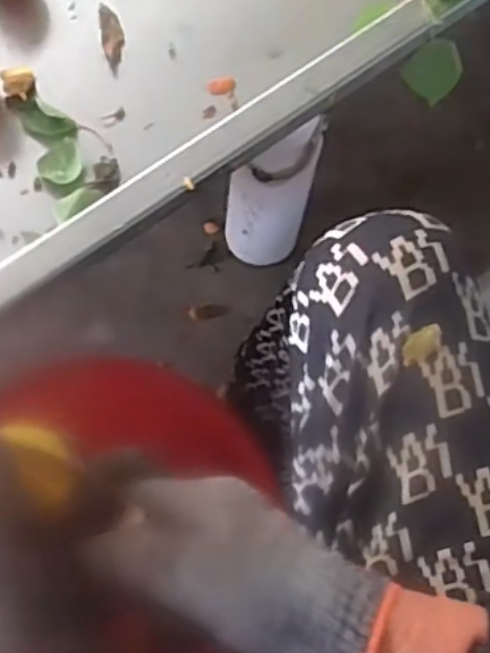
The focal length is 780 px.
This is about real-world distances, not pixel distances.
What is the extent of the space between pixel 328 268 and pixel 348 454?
108 millimetres

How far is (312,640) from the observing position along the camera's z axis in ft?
1.00

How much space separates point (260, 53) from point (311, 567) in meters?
0.41

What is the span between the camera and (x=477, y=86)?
101.8 cm

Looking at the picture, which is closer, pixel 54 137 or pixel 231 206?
pixel 54 137

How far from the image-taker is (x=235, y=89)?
0.59 m

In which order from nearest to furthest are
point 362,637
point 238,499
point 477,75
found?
point 362,637 → point 238,499 → point 477,75

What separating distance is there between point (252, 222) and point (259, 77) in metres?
0.31

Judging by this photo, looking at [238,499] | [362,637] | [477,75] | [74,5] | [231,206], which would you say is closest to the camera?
[362,637]

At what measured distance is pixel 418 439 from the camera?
16.59 inches

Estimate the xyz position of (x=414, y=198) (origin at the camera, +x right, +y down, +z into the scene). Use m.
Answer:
(0.205, -0.153, 0.998)

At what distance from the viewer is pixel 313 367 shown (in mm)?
462

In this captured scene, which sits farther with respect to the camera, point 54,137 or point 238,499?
point 54,137

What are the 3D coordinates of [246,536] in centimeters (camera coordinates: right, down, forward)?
(0.0, 8.9, 31.9)

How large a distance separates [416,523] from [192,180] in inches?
9.57

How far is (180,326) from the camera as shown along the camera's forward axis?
952mm

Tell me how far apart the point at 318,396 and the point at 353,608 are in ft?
0.54

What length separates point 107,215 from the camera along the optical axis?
47.2 cm

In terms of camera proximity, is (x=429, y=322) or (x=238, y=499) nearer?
(x=238, y=499)

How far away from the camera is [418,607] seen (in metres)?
0.32

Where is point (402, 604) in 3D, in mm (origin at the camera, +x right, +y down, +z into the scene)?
(65, 117, 321)

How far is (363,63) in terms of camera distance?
540 mm

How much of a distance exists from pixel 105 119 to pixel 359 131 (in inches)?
17.66
